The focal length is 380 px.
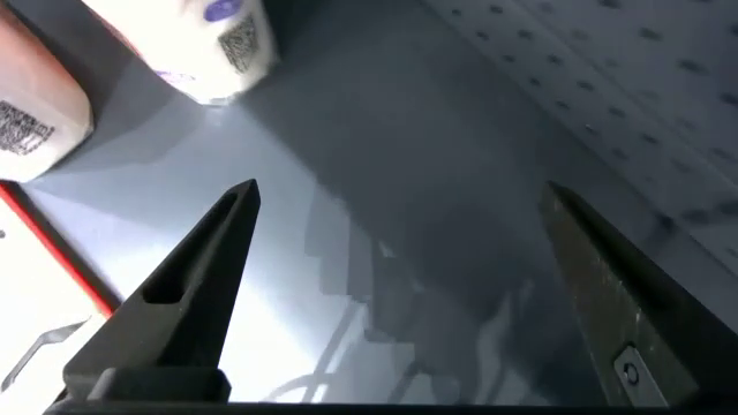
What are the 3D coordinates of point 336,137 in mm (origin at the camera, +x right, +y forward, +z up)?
(-18, 248, 46)

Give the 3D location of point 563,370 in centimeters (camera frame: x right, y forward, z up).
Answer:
(11.9, 22.5, -9.7)

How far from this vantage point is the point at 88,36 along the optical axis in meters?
0.264

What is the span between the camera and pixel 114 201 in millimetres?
238

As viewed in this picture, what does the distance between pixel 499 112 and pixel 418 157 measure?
0.225 ft

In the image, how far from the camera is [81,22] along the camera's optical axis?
26.8cm

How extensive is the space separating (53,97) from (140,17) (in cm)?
8.2

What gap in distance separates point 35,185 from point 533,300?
0.323 metres

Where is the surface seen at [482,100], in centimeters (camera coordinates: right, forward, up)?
(8.2, 26.2, 7.4)

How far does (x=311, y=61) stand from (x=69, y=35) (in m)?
0.171

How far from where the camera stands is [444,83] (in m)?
0.261

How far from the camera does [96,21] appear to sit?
0.875ft

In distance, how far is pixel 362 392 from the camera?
0.708ft

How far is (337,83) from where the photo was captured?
10.09 inches

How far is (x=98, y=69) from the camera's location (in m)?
0.257

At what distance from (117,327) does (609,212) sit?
275mm

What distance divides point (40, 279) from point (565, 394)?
0.319 m

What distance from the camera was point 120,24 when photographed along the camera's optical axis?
188 mm
